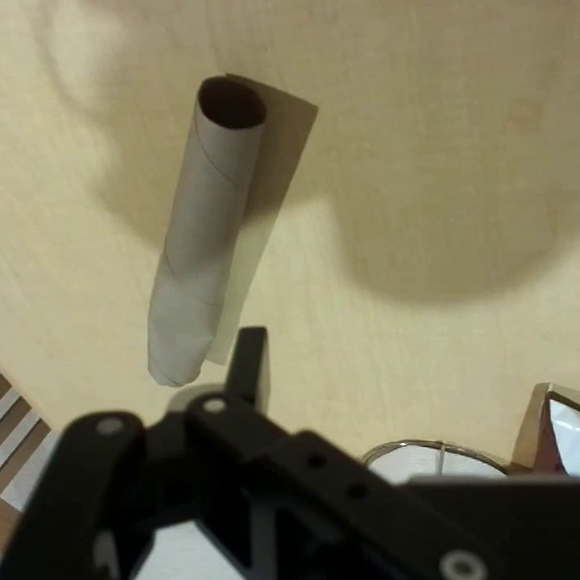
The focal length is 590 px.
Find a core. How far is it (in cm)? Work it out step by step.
Location: (196, 249)
Edges: (168, 224), (236, 239)
Apparent span = √((236 − 168)² + (239 − 224)²) = 70 px
Physical span ≈ 4.3 cm
Depth = focal length × physical span / apparent span = 590 × 4.3 / 70 = 36.2 cm
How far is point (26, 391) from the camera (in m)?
0.663
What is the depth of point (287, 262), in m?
0.420
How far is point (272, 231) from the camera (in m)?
0.403
